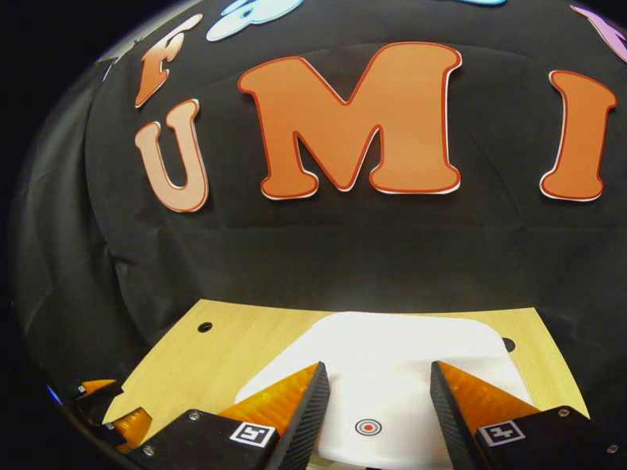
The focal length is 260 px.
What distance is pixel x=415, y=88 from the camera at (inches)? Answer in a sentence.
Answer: I'd estimate 11.6 inches.
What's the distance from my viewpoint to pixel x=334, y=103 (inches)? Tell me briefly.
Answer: About 13.8 inches.
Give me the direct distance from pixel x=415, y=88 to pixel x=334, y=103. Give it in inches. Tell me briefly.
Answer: Approximately 4.9 inches.
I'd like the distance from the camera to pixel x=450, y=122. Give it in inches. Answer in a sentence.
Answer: It's 12.3 inches away.
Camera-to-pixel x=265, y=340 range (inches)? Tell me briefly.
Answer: Roughly 24.6 inches from the viewpoint.
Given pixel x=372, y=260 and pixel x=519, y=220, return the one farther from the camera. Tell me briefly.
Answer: Pixel x=372, y=260.
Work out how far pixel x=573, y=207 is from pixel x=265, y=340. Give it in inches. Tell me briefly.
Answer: Roughly 31.9 inches in a straight line.
